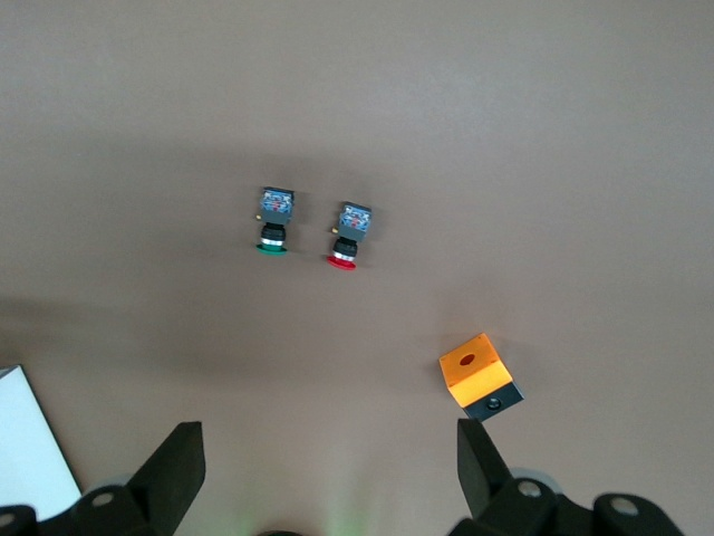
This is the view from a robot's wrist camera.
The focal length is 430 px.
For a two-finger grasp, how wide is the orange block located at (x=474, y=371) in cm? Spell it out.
seven centimetres
